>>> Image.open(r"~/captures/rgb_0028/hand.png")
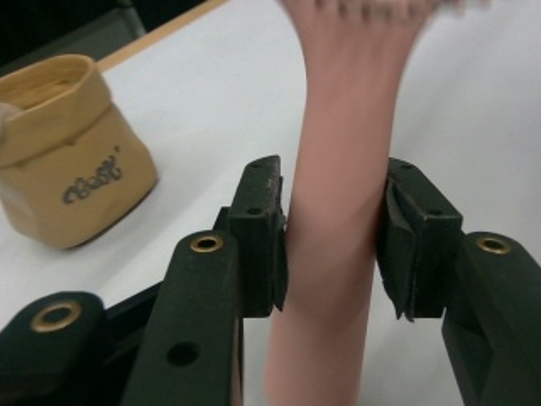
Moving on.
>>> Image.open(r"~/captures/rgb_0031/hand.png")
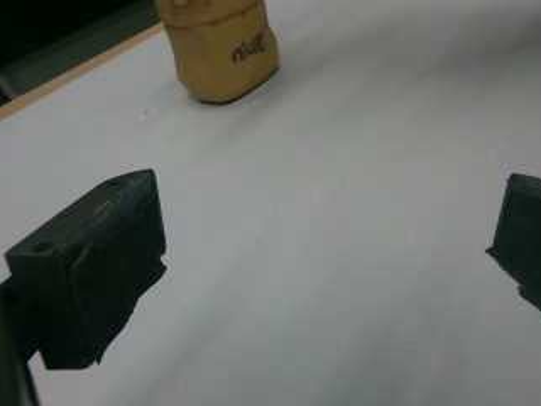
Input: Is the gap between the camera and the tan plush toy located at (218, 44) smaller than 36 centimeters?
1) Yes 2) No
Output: 1
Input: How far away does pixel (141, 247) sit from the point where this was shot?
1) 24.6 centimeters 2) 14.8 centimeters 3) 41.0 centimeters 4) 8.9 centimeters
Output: 4
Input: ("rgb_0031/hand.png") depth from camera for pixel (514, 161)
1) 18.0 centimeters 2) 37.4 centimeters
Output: 1
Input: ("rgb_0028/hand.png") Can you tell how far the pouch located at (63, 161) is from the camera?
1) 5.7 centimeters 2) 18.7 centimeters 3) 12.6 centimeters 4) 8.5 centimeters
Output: 2
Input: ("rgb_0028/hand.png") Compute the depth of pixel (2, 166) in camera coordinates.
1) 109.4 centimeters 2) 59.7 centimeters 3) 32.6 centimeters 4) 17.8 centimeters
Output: 4
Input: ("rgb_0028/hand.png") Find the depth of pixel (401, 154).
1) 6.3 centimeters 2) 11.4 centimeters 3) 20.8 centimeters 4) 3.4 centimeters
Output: 3
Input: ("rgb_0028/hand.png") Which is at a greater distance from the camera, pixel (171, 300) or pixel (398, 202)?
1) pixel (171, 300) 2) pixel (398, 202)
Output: 2
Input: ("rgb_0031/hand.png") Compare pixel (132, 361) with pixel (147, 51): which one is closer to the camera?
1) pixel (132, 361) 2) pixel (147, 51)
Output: 1
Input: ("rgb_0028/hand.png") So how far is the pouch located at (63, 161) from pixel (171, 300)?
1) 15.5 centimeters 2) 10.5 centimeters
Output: 1
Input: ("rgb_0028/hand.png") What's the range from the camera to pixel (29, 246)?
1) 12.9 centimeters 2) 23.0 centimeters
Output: 2
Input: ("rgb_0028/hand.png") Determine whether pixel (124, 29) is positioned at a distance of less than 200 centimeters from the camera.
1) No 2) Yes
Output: 2
